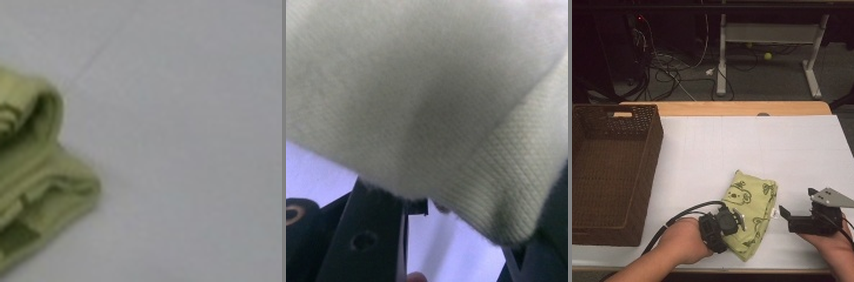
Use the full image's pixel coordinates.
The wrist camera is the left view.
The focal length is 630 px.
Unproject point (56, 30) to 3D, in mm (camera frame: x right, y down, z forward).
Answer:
(-33, -43, 247)

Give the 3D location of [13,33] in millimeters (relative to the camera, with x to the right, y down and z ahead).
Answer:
(-50, -42, 243)

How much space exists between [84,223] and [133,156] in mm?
32

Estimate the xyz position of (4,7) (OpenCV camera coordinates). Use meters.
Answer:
(-0.056, -0.054, 0.256)

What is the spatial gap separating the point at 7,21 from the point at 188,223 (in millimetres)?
118

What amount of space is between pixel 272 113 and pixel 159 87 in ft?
0.124

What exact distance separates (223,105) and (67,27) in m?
0.069

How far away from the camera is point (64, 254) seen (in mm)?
166

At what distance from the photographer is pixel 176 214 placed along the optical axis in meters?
0.182

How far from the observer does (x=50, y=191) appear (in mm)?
176

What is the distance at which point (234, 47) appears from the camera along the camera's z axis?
248 millimetres

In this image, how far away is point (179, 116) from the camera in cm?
21.5

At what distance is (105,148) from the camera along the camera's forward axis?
199mm

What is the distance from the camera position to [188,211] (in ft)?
0.602

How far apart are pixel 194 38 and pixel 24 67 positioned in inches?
2.60

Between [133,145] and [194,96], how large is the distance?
34 mm

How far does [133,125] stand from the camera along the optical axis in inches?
8.25

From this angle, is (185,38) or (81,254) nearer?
(81,254)

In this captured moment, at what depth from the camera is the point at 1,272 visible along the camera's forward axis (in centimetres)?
15.7
